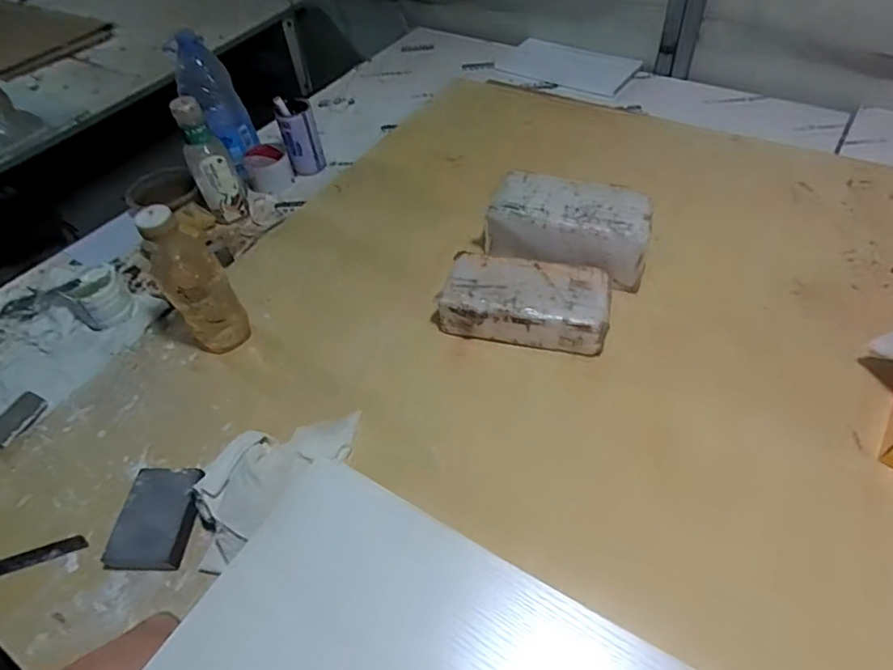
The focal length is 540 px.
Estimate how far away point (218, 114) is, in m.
0.892
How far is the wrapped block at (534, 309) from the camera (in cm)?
70.0
